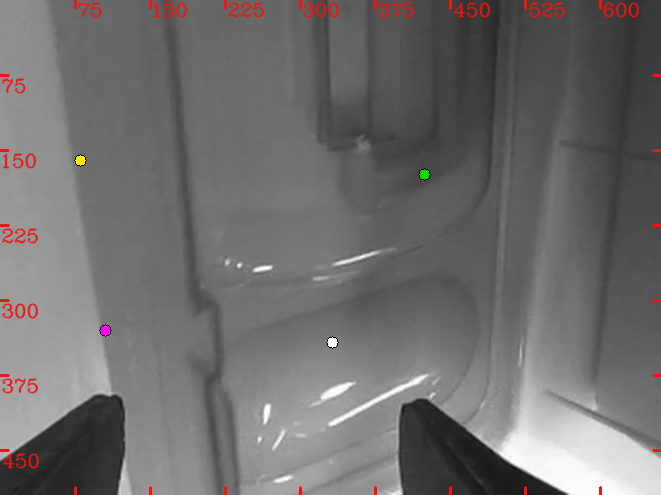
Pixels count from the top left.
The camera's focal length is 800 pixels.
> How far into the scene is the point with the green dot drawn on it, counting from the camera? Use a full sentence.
In camera coordinates, the point with the green dot drawn on it has a depth of 0.291 m.
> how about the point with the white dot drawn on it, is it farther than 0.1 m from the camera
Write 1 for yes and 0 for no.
1
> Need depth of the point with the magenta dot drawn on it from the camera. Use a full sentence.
The point with the magenta dot drawn on it is at a depth of 0.235 m.
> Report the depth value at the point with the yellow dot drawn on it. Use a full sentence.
The point with the yellow dot drawn on it appears at a camera distance of 0.219 m.
